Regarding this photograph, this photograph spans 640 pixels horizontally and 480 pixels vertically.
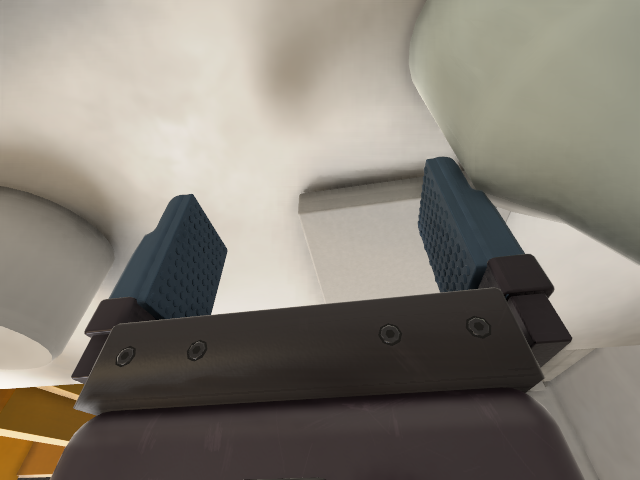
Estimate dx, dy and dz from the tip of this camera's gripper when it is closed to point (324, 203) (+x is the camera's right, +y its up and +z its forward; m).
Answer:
(0.006, 0.011, 0.062)

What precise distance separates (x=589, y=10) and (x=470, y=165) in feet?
0.13

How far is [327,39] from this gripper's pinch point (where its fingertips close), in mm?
82

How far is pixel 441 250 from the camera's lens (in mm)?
103

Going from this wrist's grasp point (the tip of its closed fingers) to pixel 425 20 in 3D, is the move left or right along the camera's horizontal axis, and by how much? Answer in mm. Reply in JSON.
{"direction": "right", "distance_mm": 48}

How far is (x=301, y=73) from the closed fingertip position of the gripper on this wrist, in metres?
0.07

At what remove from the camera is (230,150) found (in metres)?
0.18

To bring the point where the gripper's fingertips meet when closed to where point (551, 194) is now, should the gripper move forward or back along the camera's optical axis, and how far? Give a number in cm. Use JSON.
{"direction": "back", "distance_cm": 5.7}

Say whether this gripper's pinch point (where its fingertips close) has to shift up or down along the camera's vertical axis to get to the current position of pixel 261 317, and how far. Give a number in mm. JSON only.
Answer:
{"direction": "down", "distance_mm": 32}

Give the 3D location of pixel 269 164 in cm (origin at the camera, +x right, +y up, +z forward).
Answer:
(-3.3, 4.9, 18.8)

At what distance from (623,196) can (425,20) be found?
0.11m

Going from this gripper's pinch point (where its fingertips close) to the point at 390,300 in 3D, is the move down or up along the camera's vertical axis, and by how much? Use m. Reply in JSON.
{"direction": "down", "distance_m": 0.027}

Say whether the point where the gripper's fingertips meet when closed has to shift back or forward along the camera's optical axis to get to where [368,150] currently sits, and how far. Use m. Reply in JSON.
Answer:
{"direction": "forward", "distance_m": 0.050}

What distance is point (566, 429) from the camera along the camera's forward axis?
8.853 feet

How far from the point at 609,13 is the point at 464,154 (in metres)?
0.04

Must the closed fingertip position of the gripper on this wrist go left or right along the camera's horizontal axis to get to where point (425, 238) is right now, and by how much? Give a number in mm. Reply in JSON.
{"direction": "right", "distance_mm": 48}

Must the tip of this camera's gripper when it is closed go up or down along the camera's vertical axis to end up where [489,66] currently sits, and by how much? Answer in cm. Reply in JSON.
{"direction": "up", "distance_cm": 3.4}

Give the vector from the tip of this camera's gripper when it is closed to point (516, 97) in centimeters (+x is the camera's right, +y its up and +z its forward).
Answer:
(5.2, 2.2, -5.9)

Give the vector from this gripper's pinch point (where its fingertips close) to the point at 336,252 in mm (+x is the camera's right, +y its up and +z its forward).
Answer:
(16, -23, 90)

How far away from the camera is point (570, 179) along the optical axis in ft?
0.22
